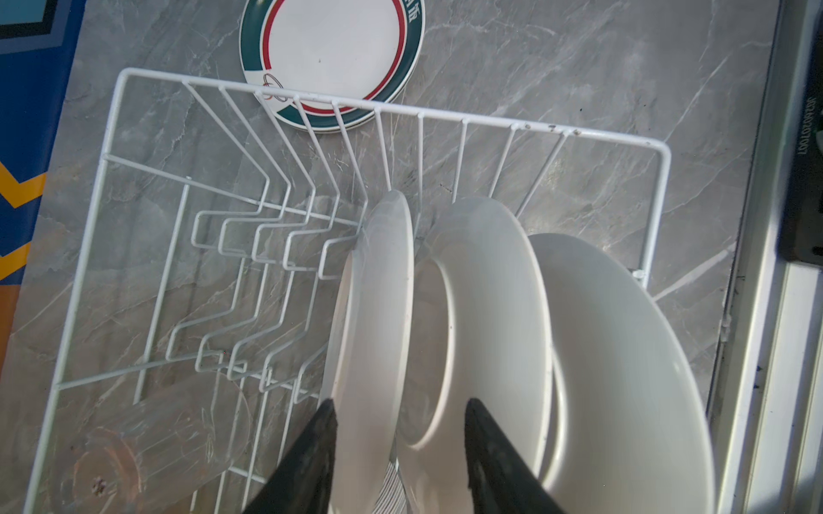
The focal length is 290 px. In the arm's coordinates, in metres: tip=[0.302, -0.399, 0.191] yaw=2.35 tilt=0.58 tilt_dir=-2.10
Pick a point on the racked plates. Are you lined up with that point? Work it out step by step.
Racked plates: pixel (490, 289)
Going straight down, the gripper lands at: (430, 329)
Error right in the image ≈ 0.034 m
Error up in the image ≈ 0.038 m
Image right, in the arm's axes = (cos(yaw), sin(yaw)) = (cos(2.35), sin(2.35)) = (-0.703, 0.711)
Image up, in the arm's axes = (-sin(yaw), cos(yaw)) = (-0.711, -0.703)
Move = error right × image right + error up × image up = 0.034 × (-0.703, 0.711) + 0.038 × (-0.711, -0.703) = (-0.051, -0.003) m
Goal = tip + move = (0.302, -0.399) + (-0.051, -0.003) = (0.251, -0.402) m
Length of the move = √((-0.051)² + (-0.003)²) = 0.051 m
Lined up (within 0.02 m)? 0.051 ≥ 0.02, so no
